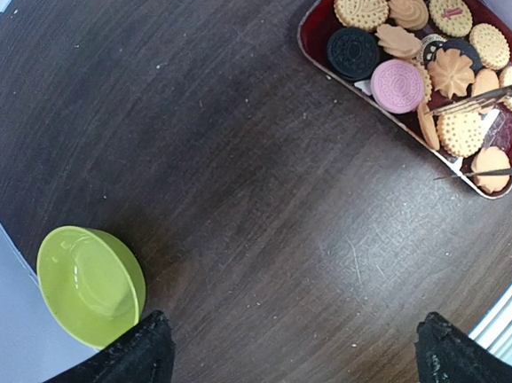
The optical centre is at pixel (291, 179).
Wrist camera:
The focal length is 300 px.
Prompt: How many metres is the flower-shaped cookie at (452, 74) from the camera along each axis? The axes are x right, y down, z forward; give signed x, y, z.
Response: 0.137, -0.089, 0.218

